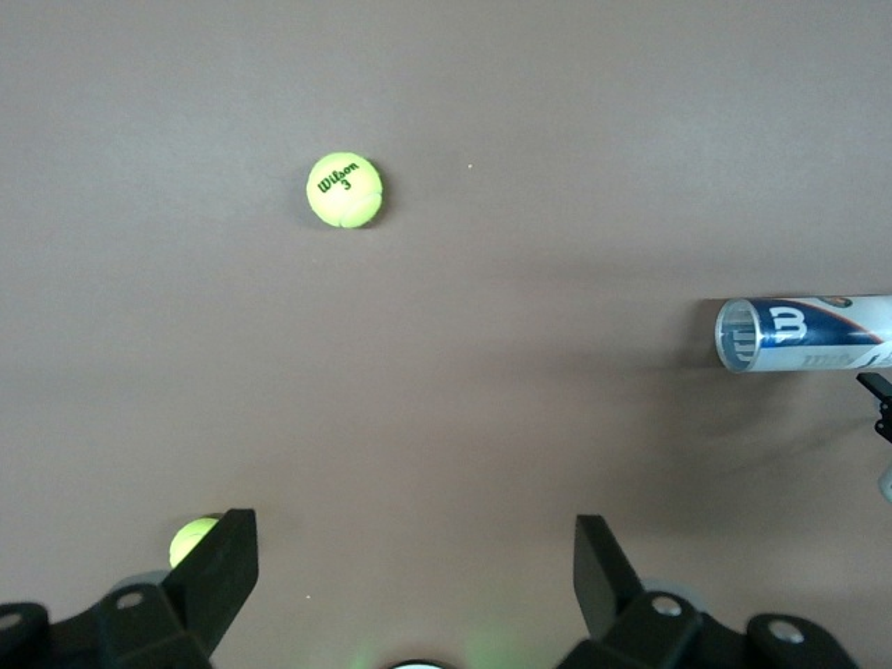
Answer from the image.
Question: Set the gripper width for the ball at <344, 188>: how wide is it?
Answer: 2.7 in.

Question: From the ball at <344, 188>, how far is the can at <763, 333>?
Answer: 16.2 in.

